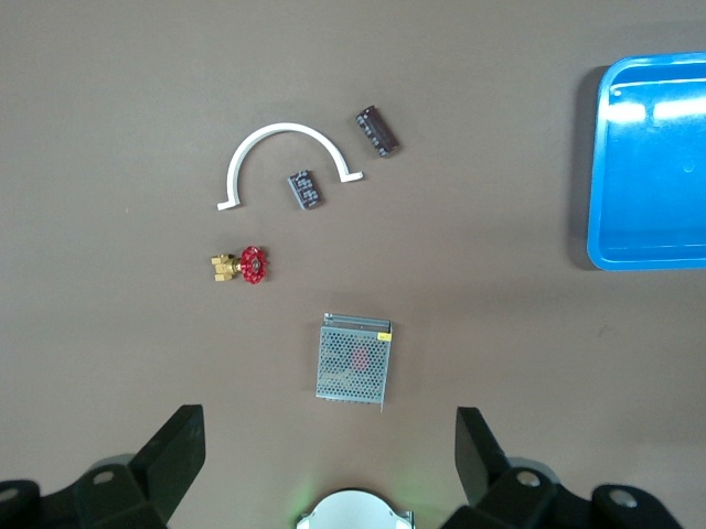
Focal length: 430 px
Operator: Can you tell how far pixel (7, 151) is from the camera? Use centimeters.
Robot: About 59.7 centimeters from the camera.
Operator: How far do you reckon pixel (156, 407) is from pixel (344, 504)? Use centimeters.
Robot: 33.8 centimeters or so.
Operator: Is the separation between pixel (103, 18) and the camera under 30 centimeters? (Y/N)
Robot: N
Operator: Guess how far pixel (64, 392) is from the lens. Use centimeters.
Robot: I'd estimate 67.9 centimeters.
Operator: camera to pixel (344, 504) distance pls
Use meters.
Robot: 0.678 meters, roughly.
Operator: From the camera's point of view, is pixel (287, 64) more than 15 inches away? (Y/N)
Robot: Y
